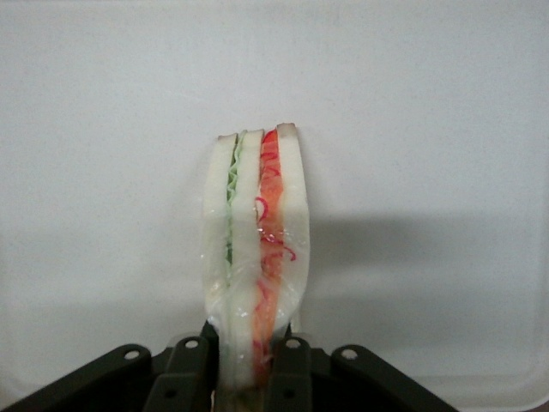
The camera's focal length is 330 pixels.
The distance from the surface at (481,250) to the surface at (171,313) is 20.4 centimeters.
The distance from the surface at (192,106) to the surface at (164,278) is 10.9 centimeters.
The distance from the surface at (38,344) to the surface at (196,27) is 22.5 centimeters.
